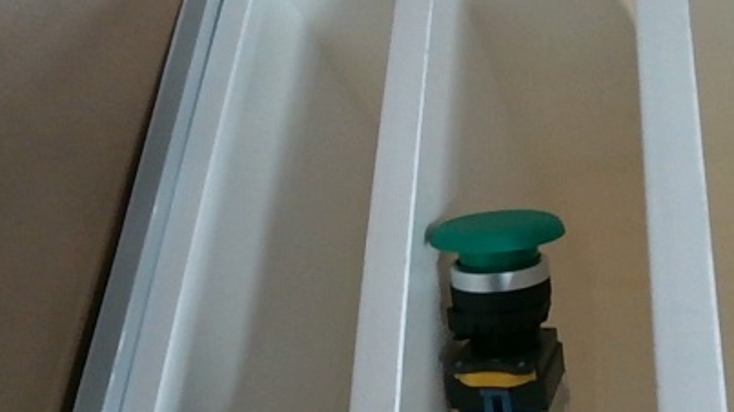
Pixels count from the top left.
1. Is the green-capped button's width under 3 centimeters?
Options: No | Yes
Yes
2. Compute the real length of the green-capped button.
Options: 2 centimeters | 3 centimeters
3 centimeters
3. What distance separates the green-capped button from the camera?
Options: 2 centimeters | 4 centimeters | 18 centimeters | 9 centimeters
18 centimeters
